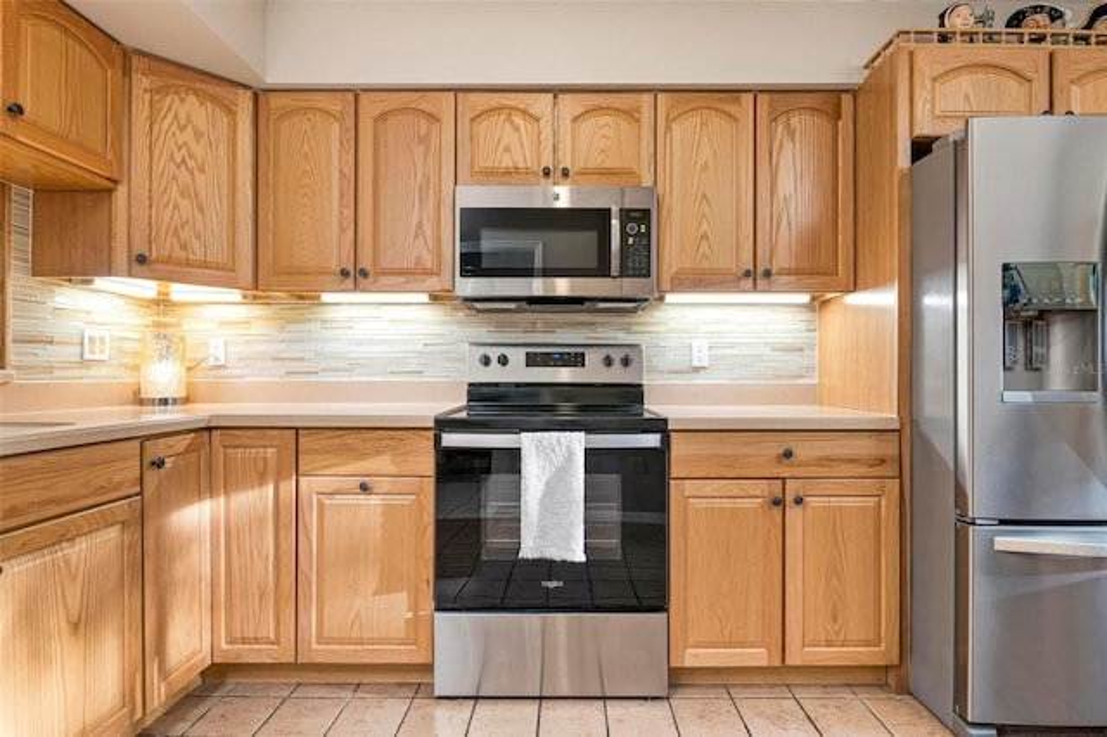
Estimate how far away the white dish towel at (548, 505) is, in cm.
206.4
